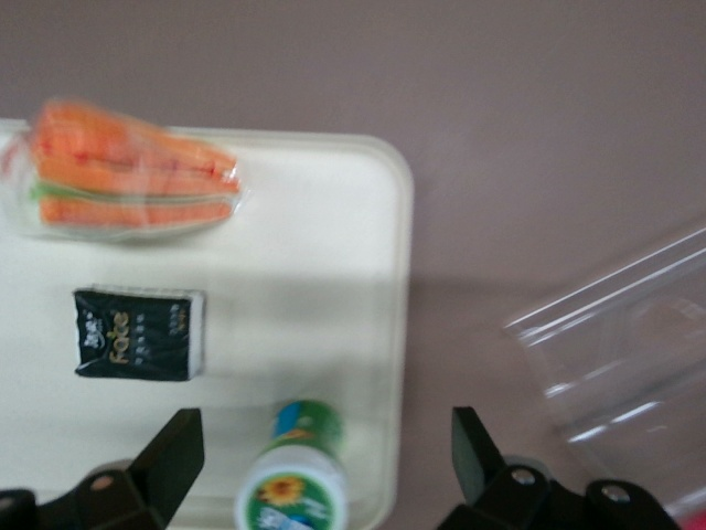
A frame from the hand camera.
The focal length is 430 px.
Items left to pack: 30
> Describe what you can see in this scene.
A pale tray on the left holds an orange item in clear wrapping, a dark packet and a container with a sunflower on it. A clear plastic container sits on the right. Two black gripper fingers reach in from the bottom of the view.
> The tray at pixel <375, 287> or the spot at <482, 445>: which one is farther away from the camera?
The tray at pixel <375, 287>
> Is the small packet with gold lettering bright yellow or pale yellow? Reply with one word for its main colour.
Black
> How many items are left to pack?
There are 30 items left to pack.
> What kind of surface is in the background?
A plain greyish-brown surface
